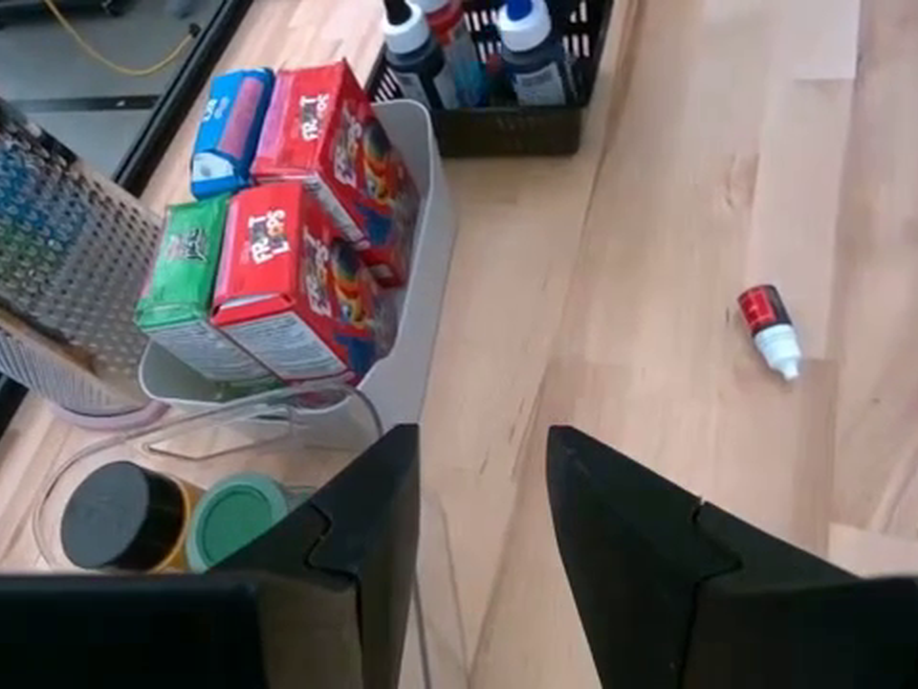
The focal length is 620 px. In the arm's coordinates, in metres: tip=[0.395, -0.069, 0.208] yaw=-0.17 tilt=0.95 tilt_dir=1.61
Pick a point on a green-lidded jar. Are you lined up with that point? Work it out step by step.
Green-lidded jar: at (247, 500)
Going straight down, the gripper lands at: (581, 634)
Offset right in the image ~ -0.114 m
Offset up in the image ~ 0.037 m
Image right, in the arm's axes = (cos(yaw), sin(yaw)) = (cos(-0.17), sin(-0.17)) = (0.986, -0.169)
Image up, in the arm's axes = (-sin(yaw), cos(yaw)) = (0.169, 0.986)
Move = offset right * image right + offset up * image up = -0.114 * (0.986, -0.169) + 0.037 * (0.169, 0.986) = (-0.106, 0.056) m
New position = tip + move = (0.395, -0.069) + (-0.106, 0.056) = (0.289, -0.013) m
Length of the move = sqrt((-0.106)**2 + 0.056**2) = 0.120 m
Lined up (within 0.02 m)? 0.120 >= 0.02, so no
